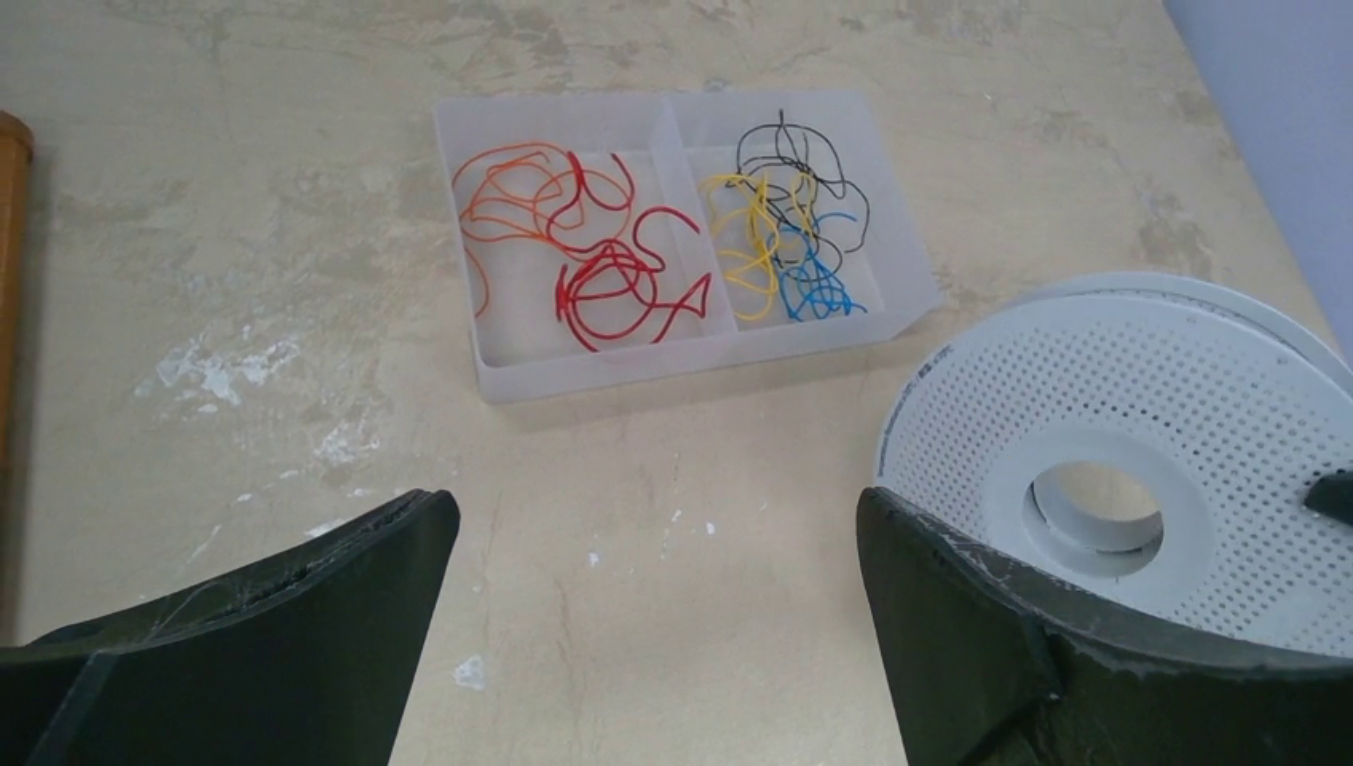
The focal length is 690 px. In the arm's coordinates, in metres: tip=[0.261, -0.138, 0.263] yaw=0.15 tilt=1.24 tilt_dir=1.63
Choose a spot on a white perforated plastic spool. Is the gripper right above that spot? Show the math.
White perforated plastic spool: pixel (1139, 382)
Going straight down, the gripper lands at: (551, 607)
Error right in the picture ≈ 0.205 m
Error up in the picture ≈ 0.072 m
Picture right, in the arm's axes = (cos(yaw), sin(yaw)) = (cos(0.15), sin(0.15)) = (0.989, 0.149)
Picture up, in the arm's axes = (-sin(yaw), cos(yaw)) = (-0.149, 0.989)
Move = error right × picture right + error up × picture up = 0.205 × (0.989, 0.149) + 0.072 × (-0.149, 0.989) = (0.192, 0.102) m
Goal = tip + move = (0.261, -0.138) + (0.192, 0.102) = (0.453, -0.036) m
Distance to move = √(0.192² + 0.102²) = 0.217 m
Lined up (within 0.02 m)? 0.217 ≥ 0.02, so no
